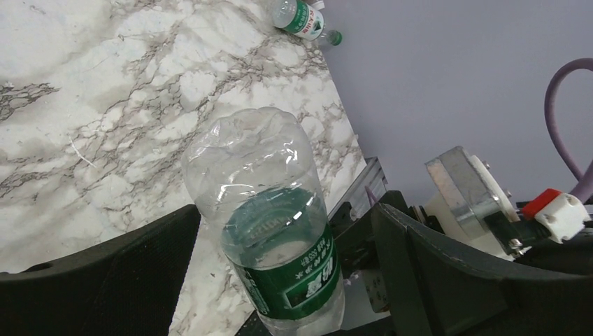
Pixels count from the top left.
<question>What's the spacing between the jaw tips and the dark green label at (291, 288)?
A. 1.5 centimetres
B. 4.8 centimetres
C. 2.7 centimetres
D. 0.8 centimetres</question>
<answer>B</answer>
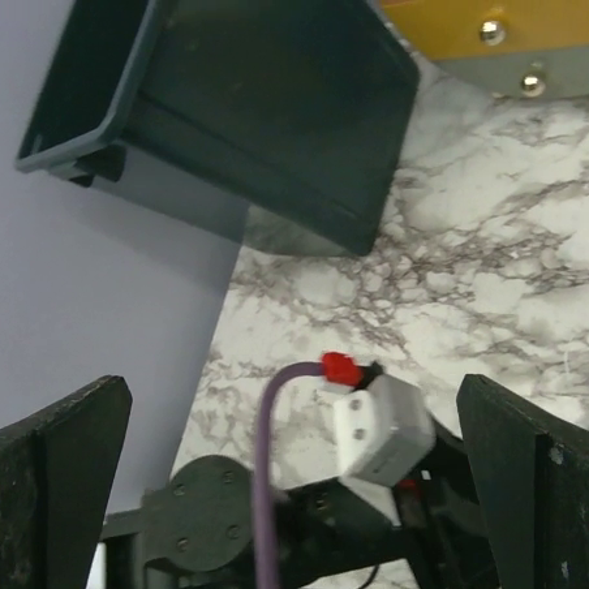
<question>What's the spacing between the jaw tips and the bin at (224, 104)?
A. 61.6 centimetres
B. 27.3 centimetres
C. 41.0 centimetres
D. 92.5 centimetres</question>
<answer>C</answer>
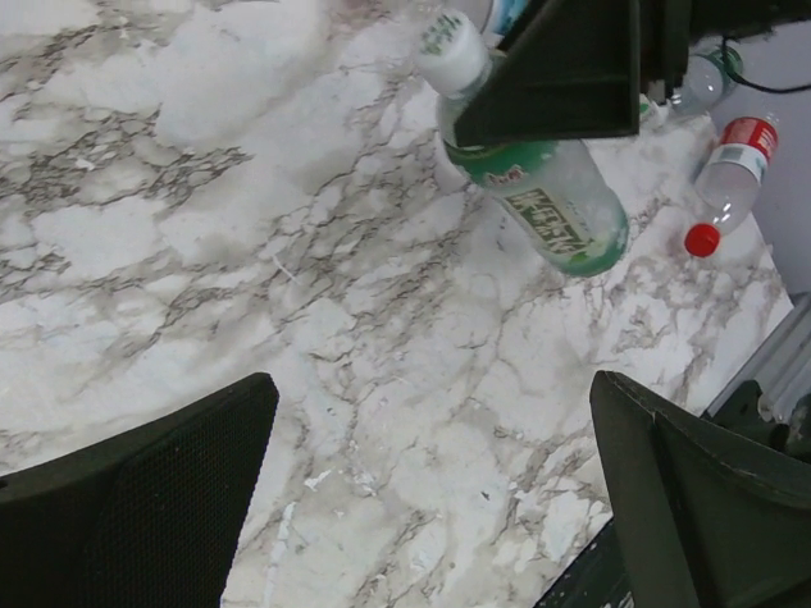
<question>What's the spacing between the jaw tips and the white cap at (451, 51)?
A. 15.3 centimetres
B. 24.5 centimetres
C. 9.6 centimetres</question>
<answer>A</answer>
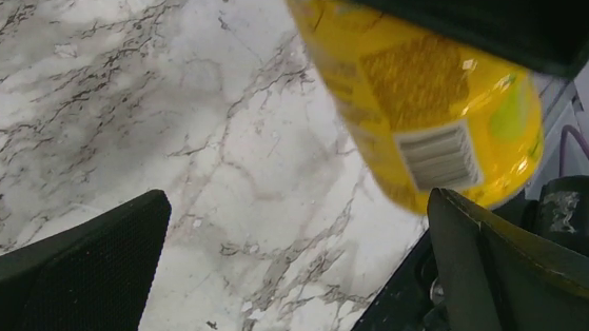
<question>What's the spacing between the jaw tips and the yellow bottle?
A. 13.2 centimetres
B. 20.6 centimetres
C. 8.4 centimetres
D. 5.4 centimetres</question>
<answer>D</answer>
